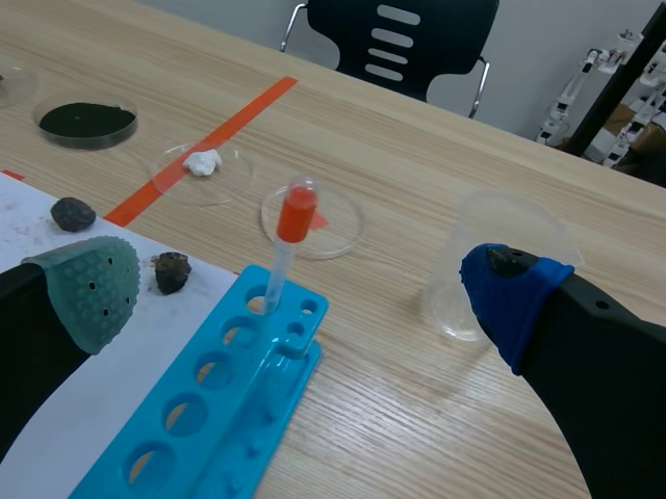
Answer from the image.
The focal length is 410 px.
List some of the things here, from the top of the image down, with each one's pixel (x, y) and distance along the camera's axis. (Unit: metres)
black chair: [401, 46], 1.054 m
clear petri dish: [79, 120], 0.395 m
white crumpled lump: [200, 163], 0.369 m
clear petri dish: [235, 176], 0.384 m
plastic pipette: [300, 204], 0.146 m
dark rock: [71, 214], 0.299 m
clear plastic cup: [511, 219], 0.287 m
clear petri dish: [337, 225], 0.366 m
dark rock: [172, 269], 0.281 m
blue test tube rack: [213, 422], 0.168 m
white paper sheet: [52, 453], 0.211 m

